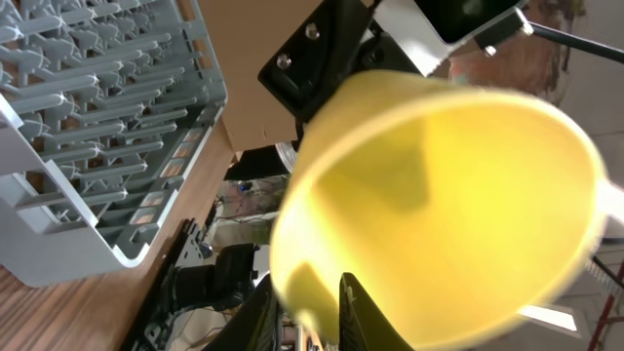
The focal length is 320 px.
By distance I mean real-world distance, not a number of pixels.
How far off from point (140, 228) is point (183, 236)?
9.49 inches

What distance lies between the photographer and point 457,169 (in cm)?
13.2

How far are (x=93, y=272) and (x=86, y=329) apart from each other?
0.112 meters

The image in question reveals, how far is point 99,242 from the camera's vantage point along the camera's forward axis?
0.273 metres

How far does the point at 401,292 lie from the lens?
0.425ft

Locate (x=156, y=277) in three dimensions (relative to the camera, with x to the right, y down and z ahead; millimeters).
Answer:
(-243, 157, 490)

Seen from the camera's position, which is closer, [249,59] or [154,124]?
[154,124]

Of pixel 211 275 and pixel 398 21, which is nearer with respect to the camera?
pixel 398 21

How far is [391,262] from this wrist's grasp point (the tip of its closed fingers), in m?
0.055

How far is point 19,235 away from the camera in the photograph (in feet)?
0.860

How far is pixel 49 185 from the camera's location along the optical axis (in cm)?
25.0

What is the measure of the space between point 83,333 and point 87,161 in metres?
0.196

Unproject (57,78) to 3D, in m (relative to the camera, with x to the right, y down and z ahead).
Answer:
(-0.285, -0.110, 0.350)

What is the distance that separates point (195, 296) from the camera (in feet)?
1.557

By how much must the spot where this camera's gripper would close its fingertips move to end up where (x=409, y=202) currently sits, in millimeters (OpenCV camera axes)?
(46, -22, 53)

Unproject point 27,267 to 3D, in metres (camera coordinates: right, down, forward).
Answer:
(-0.257, 0.082, 0.283)

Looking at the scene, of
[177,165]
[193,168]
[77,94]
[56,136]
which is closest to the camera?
[56,136]

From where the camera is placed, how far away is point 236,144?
0.939 meters

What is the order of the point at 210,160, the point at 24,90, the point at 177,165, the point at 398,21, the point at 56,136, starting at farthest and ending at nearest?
the point at 210,160
the point at 177,165
the point at 56,136
the point at 24,90
the point at 398,21

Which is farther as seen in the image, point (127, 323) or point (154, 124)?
point (154, 124)

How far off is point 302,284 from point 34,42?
16.63 inches

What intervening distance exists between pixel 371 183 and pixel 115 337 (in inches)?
16.19

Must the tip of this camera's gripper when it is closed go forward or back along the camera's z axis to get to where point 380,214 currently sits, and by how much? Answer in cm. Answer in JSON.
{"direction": "forward", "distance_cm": 5.4}

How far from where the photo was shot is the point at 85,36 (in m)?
0.397

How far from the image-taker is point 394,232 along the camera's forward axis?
0.474 ft

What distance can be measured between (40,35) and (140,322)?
1.199 ft

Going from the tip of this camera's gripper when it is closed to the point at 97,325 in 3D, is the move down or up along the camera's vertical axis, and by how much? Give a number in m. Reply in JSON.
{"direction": "down", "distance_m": 0.141}
